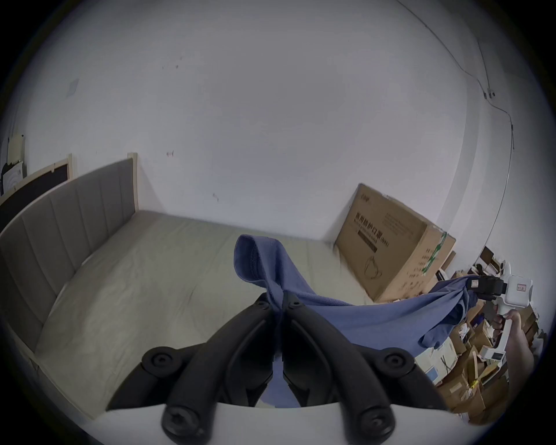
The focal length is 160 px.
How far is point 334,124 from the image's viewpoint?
0.85 metres

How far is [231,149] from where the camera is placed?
852 mm

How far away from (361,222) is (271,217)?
0.60 meters

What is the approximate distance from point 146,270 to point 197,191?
1.870 ft

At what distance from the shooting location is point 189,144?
79.6cm

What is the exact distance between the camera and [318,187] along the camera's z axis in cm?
102.9

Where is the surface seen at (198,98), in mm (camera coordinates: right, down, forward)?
(-448, -696, 677)

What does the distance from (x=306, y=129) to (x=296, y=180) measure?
0.32m

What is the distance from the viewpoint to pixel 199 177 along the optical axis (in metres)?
0.90

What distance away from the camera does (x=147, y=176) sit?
821 millimetres

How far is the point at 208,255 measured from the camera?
738mm

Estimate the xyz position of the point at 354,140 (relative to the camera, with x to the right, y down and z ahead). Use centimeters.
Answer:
(48.9, -53.4, 90.2)

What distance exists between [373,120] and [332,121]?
32.2cm

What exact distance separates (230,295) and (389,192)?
128.7 centimetres

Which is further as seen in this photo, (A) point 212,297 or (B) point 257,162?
(B) point 257,162

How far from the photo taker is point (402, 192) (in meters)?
1.11

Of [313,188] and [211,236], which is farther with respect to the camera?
[313,188]

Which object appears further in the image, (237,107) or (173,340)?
(237,107)

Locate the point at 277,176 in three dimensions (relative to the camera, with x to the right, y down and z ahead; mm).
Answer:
(-6, -279, 966)

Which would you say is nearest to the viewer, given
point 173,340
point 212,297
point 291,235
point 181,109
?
point 173,340

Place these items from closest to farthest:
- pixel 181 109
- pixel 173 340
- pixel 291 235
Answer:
pixel 173 340, pixel 181 109, pixel 291 235

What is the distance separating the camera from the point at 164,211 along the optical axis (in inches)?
37.45

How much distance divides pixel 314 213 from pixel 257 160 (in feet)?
1.70
